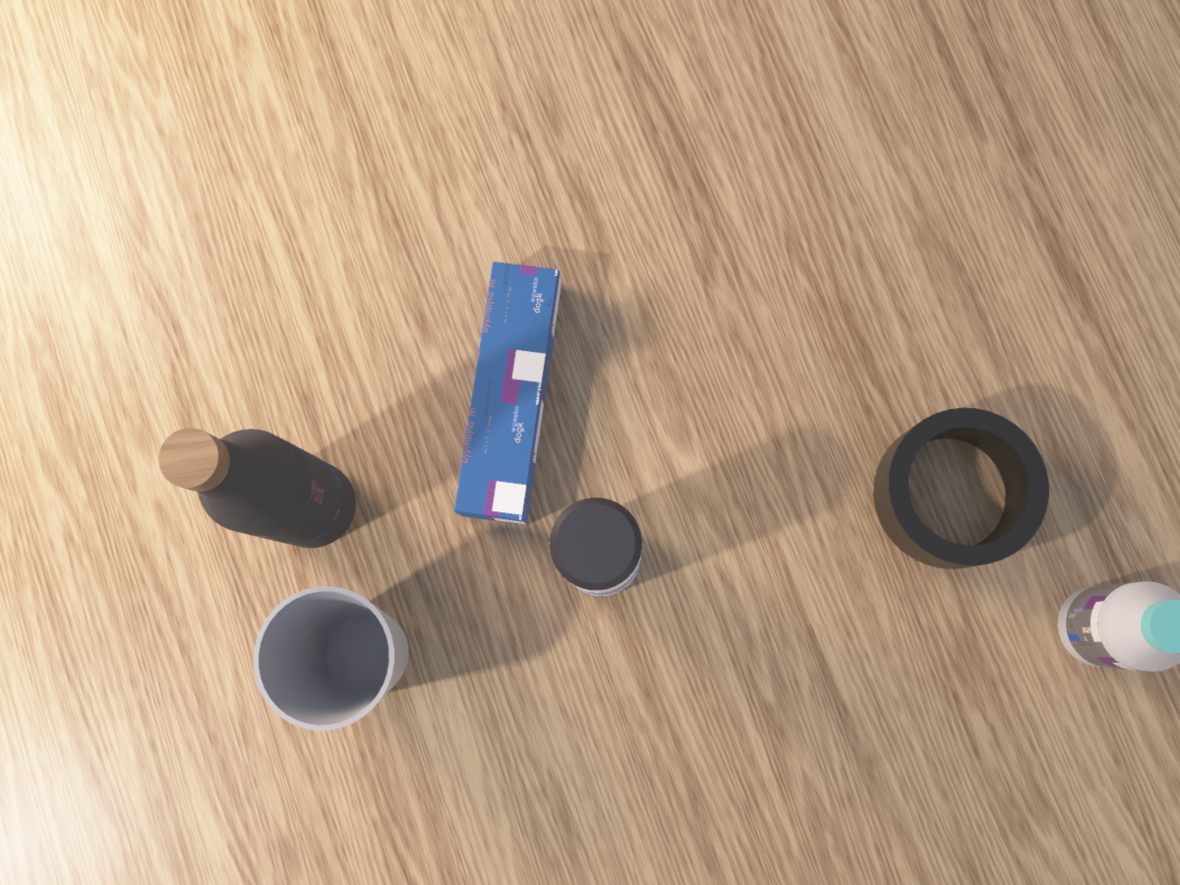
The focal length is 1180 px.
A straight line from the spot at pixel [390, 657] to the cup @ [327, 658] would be 125 millimeters long.
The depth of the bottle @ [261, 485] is 641 millimeters.
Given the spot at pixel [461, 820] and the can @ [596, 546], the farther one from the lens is the spot at pixel [461, 820].
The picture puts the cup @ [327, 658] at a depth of 790 millimeters.
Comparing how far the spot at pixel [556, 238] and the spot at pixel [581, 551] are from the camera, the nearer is the spot at pixel [581, 551].
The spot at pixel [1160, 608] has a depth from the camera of 670 millimeters.
